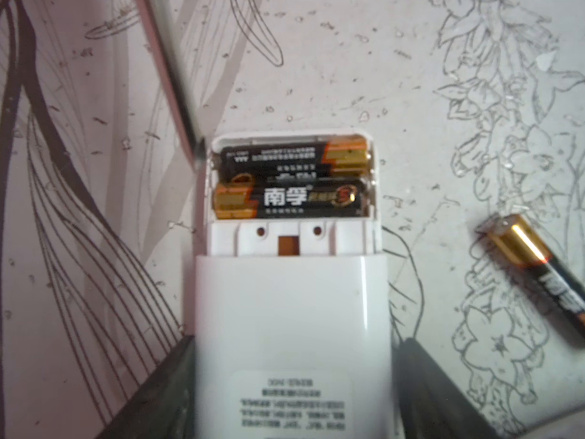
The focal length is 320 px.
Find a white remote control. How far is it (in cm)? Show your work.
Pixel: (289, 315)
Edges: (195, 300), (388, 297)
Span in pixels = sqrt((388 - 195)^2 + (300 - 297)^2) = 193 px
True span ≈ 5.1 cm
Depth = focal length * true span / span in pixels = 320 * 5.1 / 193 = 8.5 cm
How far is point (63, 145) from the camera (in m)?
0.113
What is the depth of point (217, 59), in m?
0.112
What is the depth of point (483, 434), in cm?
6.1
